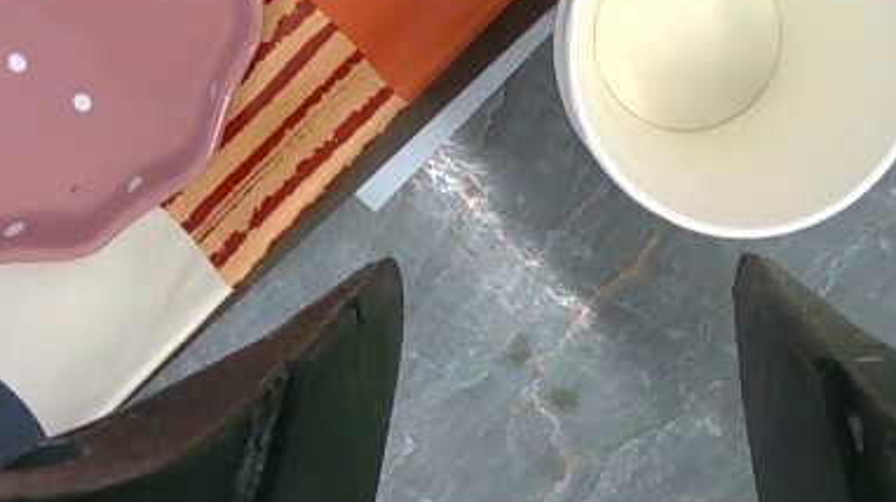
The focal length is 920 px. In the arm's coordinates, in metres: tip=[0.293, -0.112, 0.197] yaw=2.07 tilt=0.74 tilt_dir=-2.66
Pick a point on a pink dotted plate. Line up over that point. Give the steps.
Pink dotted plate: at (38, 3)
Going straight down, the gripper lands at: (566, 139)
Error right in the picture ≈ -0.178 m
Error up in the picture ≈ 0.049 m
Picture right, in the arm's axes = (cos(yaw), sin(yaw)) = (cos(2.07), sin(2.07)) = (-0.479, 0.878)
Picture up, in the arm's axes = (-sin(yaw), cos(yaw)) = (-0.878, -0.479)
Move = error right × picture right + error up × picture up = -0.178 × (-0.479, 0.878) + 0.049 × (-0.878, -0.479) = (0.042, -0.180) m
Target = tip + move = (0.293, -0.112) + (0.042, -0.180) = (0.335, -0.292) m
Distance to move = √(0.042² + (-0.180)²) = 0.185 m
Already lined up (within 0.02 m)? 0.185 ≥ 0.02, so no
